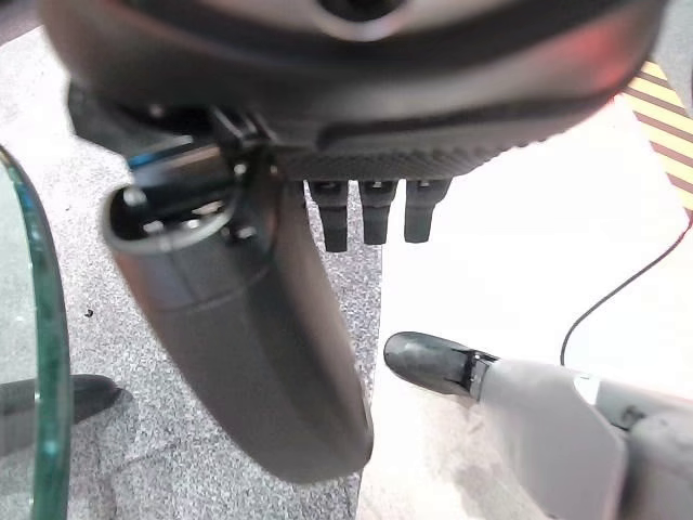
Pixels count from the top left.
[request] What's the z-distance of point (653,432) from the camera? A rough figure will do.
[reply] About 14cm from the camera.
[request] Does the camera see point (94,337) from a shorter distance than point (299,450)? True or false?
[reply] False.
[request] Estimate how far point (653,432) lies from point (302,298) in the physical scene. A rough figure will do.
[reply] Somewhere around 17cm.
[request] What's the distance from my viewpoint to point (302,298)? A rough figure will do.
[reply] It's about 6cm away.
